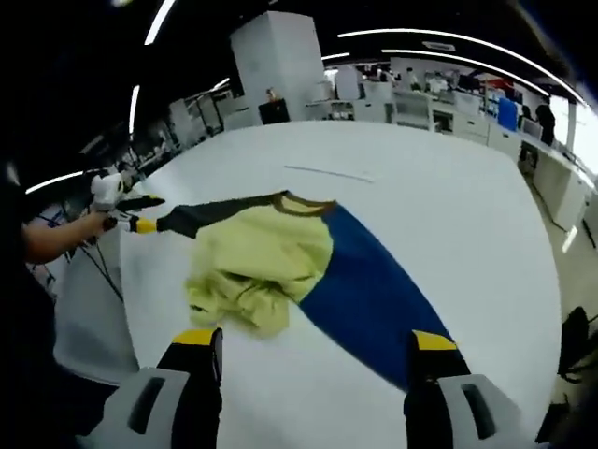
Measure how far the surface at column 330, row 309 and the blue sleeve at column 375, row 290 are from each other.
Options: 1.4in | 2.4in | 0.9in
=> 2.4in
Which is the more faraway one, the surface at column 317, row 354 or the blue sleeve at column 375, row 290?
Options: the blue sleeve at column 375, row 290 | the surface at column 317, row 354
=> the blue sleeve at column 375, row 290
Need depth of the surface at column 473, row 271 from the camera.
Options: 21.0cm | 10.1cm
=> 21.0cm
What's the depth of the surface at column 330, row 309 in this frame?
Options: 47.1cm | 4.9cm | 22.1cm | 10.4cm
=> 22.1cm
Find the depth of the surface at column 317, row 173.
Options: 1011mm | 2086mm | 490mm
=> 490mm
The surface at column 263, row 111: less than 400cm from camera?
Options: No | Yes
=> Yes
